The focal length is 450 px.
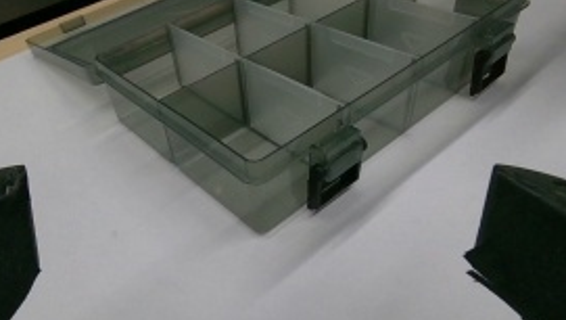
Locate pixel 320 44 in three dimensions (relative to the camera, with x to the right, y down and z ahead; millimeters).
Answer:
(19, -60, 244)

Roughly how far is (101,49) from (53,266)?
188 millimetres

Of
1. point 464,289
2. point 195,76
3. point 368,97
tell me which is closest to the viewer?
point 464,289

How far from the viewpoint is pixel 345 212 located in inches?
7.77

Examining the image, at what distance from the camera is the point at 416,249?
0.181m

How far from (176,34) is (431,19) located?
13.6 centimetres

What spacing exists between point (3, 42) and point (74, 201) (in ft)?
0.949

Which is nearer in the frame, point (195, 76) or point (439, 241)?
point (439, 241)

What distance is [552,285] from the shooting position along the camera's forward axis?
0.077m

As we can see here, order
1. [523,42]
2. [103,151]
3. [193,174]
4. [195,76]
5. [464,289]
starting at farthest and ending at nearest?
[523,42], [195,76], [103,151], [193,174], [464,289]

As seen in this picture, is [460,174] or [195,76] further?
[195,76]

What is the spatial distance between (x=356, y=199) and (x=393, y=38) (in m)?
0.113

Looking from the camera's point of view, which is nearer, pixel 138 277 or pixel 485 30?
pixel 138 277

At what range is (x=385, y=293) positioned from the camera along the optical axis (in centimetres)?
16.7

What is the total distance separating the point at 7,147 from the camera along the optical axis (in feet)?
0.798

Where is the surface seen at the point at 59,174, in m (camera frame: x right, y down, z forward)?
(-0.116, 0.007, 0.223)

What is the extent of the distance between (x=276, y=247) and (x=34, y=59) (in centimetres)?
26.1

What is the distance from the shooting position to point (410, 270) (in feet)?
0.571

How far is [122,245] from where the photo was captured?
186 mm

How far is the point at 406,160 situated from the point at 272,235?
7.6cm

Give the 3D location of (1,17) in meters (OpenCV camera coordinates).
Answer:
(-0.924, -0.469, 1.395)

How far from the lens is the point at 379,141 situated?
0.220m

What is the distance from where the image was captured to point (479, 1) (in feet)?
0.903
